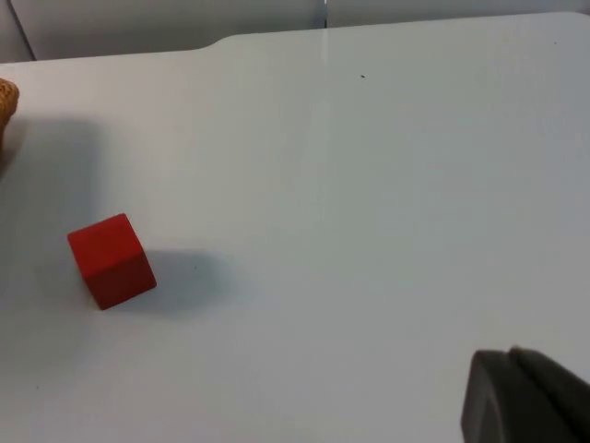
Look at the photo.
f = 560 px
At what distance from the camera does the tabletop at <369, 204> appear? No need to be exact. about 54 cm
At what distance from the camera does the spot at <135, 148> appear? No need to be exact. about 60 cm
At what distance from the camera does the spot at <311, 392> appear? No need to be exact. about 41 cm
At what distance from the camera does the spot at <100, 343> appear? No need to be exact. about 45 cm
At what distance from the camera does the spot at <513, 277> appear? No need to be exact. about 48 cm
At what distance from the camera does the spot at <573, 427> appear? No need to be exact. about 9 cm
